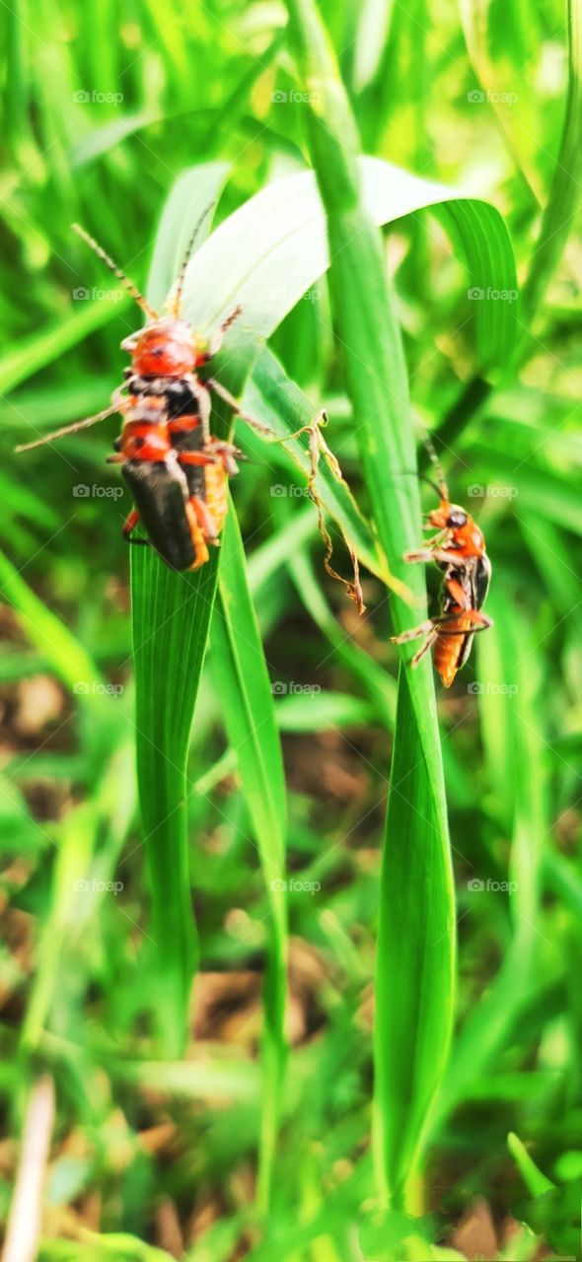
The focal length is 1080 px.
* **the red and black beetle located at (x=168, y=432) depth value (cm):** 6.3
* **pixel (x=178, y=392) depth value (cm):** 6.2
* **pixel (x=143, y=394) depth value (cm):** 6.4
